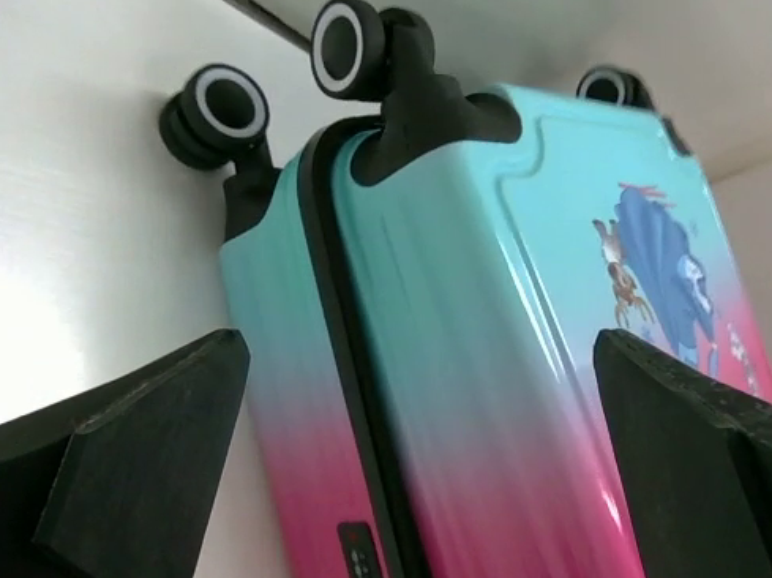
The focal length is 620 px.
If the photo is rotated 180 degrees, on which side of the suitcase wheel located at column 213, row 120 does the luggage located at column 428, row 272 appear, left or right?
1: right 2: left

2

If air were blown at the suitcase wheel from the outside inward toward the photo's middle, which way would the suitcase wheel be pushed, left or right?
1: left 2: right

2

